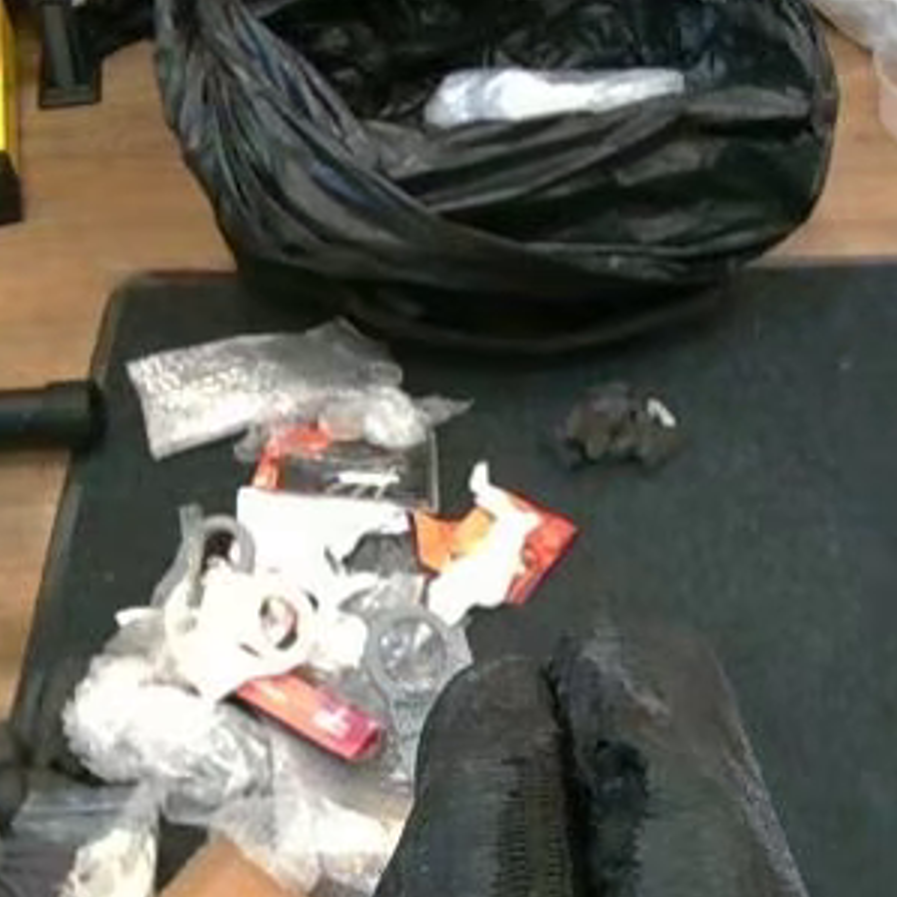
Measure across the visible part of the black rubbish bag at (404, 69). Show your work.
Physical size ≈ 49.4 cm
Edge pixels: (162, 89), (820, 37)
Size in pixels = √((820 - 162)² + (89 - 37)²) = 660 px
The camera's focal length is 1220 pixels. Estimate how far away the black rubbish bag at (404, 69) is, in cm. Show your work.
Depth = focal length · physical size / size in pixels = 1220 · 49.4 / 660 = 91.3 cm
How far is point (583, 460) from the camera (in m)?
0.963
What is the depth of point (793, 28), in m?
0.926
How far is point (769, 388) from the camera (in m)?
1.014
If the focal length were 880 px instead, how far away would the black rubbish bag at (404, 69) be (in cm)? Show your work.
Depth = focal length · physical size / size in pixels = 880 · 49.4 / 660 = 65.9 cm
